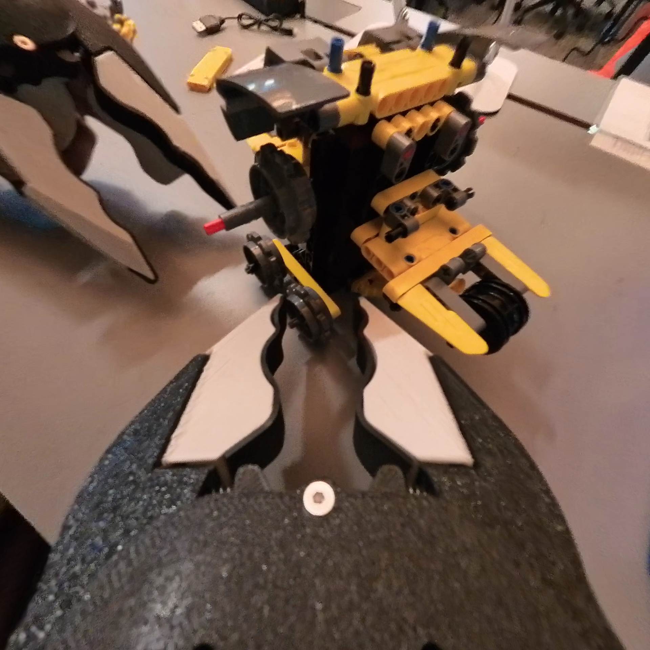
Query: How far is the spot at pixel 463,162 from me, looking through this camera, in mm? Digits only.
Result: 131
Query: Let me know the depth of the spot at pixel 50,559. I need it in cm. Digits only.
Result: 12.6
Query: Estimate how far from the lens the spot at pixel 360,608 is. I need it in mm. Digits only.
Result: 40
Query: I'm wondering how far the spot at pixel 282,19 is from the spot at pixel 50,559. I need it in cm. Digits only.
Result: 63.6
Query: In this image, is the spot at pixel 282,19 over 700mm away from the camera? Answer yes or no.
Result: No.
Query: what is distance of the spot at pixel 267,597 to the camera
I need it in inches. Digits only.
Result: 1.6
